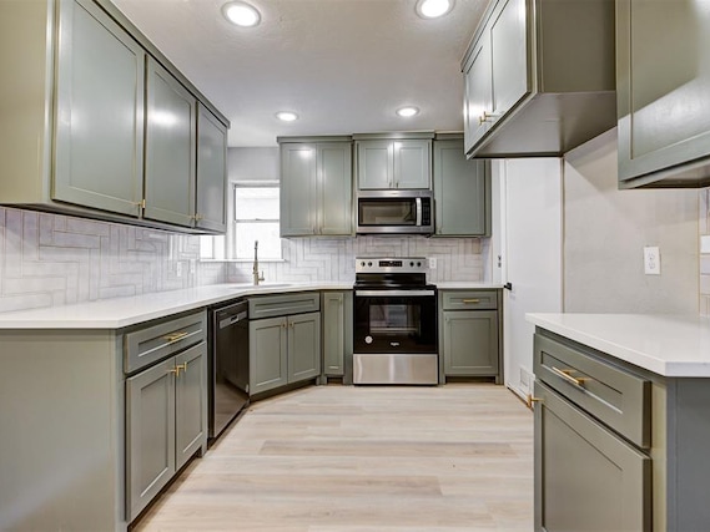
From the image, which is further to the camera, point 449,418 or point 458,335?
point 458,335

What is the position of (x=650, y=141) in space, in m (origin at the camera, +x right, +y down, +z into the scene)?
(0.86, -0.36, 1.12)

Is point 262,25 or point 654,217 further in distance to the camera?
point 262,25

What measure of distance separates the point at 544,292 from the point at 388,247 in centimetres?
177

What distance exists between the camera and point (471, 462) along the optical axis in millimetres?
2073

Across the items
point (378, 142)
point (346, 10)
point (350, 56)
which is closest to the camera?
point (346, 10)

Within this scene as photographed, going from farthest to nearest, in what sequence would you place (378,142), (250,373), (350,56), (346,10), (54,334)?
(378,142) > (250,373) > (350,56) > (346,10) > (54,334)

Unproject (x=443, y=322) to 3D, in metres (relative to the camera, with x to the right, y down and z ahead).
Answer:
(0.78, 0.50, 3.42)

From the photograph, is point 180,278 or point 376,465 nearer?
point 376,465

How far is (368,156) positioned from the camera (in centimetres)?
368

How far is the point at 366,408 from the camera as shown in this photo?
2.88 meters

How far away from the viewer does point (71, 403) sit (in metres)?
1.40

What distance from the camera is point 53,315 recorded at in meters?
1.47

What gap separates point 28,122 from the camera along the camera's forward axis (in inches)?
55.2

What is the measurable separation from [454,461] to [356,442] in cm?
58

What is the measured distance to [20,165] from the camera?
1405mm

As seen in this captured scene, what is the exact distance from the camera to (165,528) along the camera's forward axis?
158 centimetres

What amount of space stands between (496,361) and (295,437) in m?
1.91

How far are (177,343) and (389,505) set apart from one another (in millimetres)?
1226

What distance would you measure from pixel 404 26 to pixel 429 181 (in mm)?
1731

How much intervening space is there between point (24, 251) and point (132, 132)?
2.33ft

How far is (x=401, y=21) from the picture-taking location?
2027 millimetres

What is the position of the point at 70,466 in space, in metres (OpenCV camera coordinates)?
(-1.02, 0.72, 1.39)
